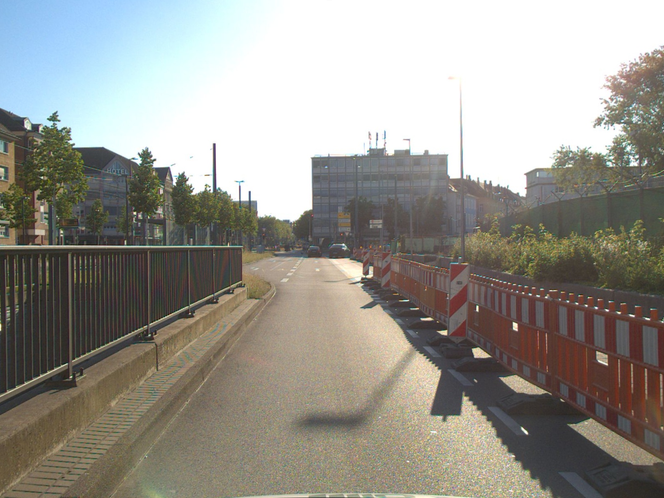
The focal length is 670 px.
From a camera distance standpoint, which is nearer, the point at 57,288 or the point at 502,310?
the point at 57,288

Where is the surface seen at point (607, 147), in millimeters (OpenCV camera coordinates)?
(31338, -10995, 76372)

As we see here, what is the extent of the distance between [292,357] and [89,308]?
13.2ft

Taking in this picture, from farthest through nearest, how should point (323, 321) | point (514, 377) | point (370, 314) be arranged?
point (370, 314)
point (323, 321)
point (514, 377)

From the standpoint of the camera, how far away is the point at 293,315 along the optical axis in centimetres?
1483

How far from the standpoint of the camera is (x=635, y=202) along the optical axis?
18.2 metres

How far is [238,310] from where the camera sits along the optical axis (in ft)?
46.6

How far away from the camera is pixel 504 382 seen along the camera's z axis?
7789 mm

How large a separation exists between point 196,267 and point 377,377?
4.07m

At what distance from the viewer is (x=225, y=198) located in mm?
62259

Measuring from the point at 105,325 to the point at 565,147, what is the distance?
7197cm

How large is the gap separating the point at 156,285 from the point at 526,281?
11.2 metres

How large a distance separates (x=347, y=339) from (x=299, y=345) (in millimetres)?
1015

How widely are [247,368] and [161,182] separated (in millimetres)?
25776

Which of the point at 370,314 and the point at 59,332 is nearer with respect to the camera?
the point at 59,332

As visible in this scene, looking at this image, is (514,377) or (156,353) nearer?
(156,353)

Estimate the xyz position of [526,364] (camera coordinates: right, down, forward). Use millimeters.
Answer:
(2129, 1207, 7378)

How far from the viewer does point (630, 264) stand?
11.5 meters

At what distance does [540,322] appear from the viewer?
22.9 ft

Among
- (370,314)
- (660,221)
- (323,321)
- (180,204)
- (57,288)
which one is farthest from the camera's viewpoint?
(180,204)

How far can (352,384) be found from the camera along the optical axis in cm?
753

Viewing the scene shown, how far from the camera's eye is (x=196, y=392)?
6.92m

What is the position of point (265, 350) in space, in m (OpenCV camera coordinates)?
(-0.98, 1.44, 9.98)
